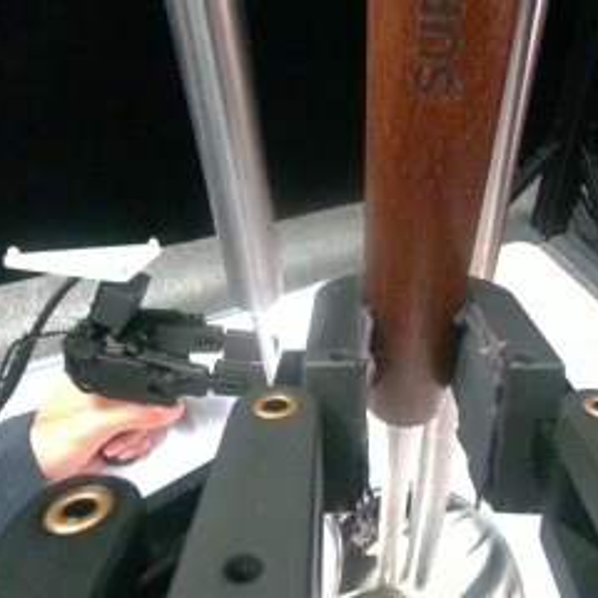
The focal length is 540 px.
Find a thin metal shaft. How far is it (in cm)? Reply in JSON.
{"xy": [210, 43], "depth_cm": 10.8}
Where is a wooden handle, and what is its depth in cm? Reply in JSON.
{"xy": [439, 41], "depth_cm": 6.5}
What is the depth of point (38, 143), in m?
1.07
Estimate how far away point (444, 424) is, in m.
0.22
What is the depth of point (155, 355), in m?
0.35
